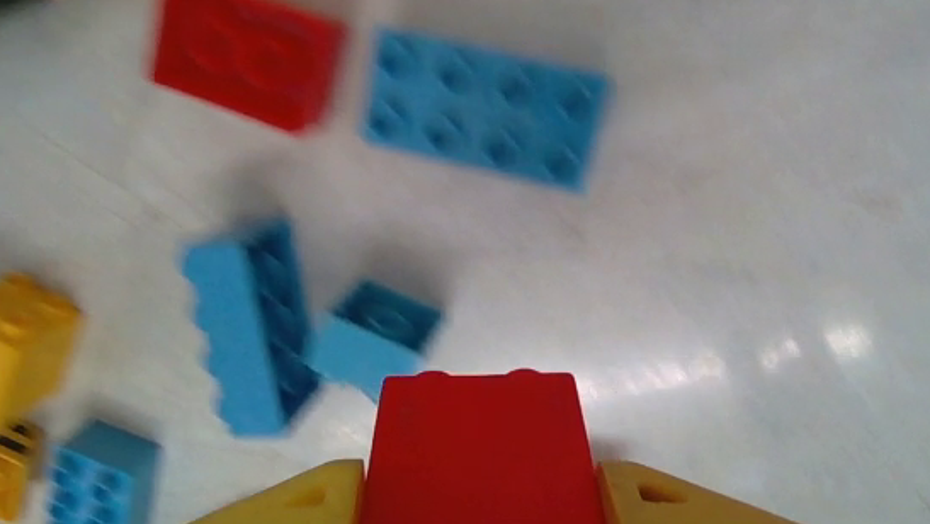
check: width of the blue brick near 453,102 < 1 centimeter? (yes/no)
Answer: No
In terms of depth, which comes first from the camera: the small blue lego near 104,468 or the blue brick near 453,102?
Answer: Looks like the blue brick.
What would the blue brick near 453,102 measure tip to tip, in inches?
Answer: Roughly 2.4 inches at its longest.
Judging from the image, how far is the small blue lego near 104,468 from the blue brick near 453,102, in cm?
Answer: Best guess: 18.4 centimeters.
